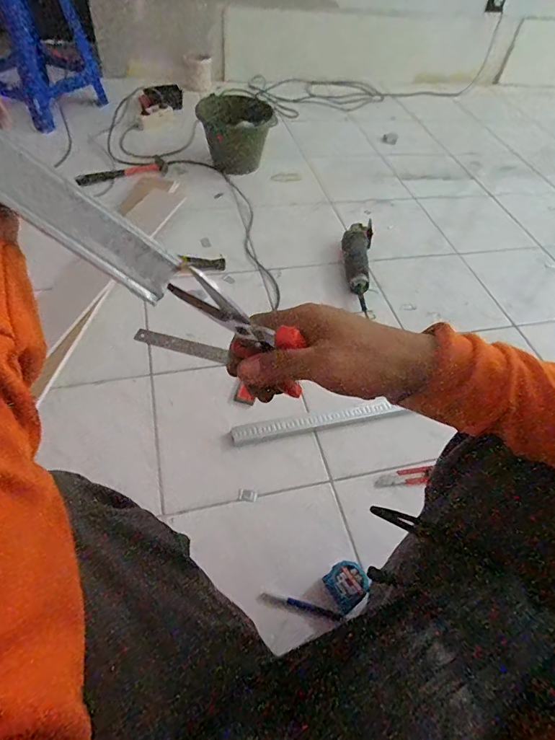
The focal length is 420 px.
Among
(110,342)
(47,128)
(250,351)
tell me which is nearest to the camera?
(250,351)

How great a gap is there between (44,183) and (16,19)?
0.506 m

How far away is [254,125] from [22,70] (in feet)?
2.512

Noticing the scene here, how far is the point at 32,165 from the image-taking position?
4.292 feet

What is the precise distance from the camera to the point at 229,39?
5.461 ft

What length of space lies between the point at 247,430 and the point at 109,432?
10.19 inches

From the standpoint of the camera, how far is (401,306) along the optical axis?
111.0 centimetres

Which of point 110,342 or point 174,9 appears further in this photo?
point 174,9

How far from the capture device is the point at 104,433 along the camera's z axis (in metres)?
0.785

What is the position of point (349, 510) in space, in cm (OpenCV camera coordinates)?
(12.8, 24.7, 74.3)

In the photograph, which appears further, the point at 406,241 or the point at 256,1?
the point at 256,1

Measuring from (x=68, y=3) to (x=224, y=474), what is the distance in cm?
169.0

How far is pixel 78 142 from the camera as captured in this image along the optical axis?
1628mm

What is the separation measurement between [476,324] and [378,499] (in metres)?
0.568

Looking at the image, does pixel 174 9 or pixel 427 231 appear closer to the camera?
pixel 427 231

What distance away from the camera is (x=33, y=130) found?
147.7 centimetres

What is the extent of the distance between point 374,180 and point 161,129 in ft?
2.726

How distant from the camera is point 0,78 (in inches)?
52.09

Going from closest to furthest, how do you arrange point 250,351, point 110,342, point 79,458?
1. point 250,351
2. point 79,458
3. point 110,342

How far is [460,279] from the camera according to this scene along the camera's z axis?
41.95 inches

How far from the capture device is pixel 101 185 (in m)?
1.340

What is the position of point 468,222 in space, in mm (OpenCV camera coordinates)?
(610, -471, 1349)

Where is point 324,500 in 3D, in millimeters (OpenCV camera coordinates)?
(84, 232, 748)
